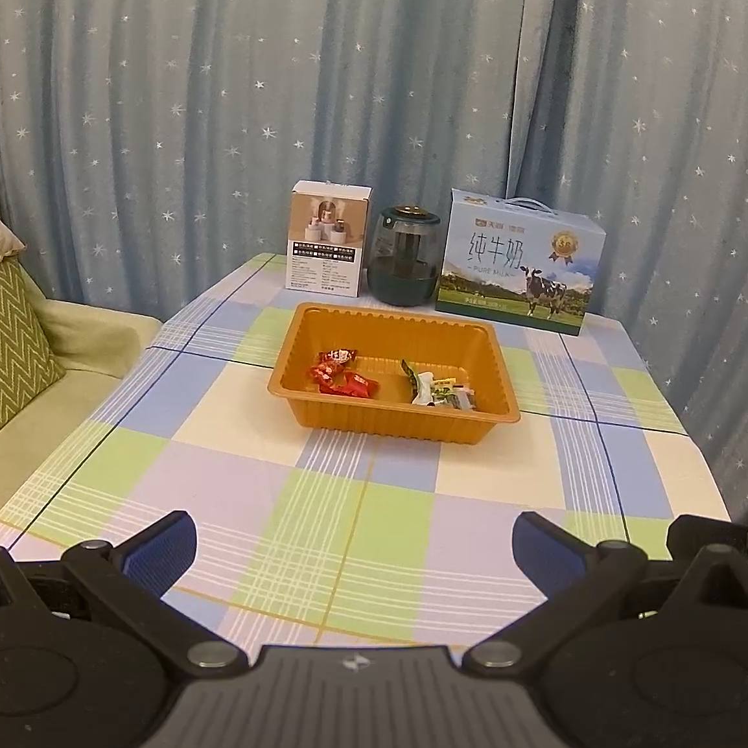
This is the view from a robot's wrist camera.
I'm trying to figure out the layout here. Is the dark jar on the left or the right of the milk carton at (520, 267) in the photo?
left
In terms of the image's left and right, which way does the milk carton at (520, 267) go to reach the orange tray at (394, 422)?
left
Compared with the checked cloth at (368, 507), is the milk carton at (520, 267) farther from the camera or closer to it?
farther
Moving the dark jar so it sits at the orange tray at (394, 422): farther from the camera, or closer to the camera?
closer
in the picture, is the dark jar down or up relative to the orange tray at (394, 422)?
up
The checked cloth at (368, 507) is fixed in place; which horizontal direction should the milk carton at (520, 267) be shifted to reach it?
left
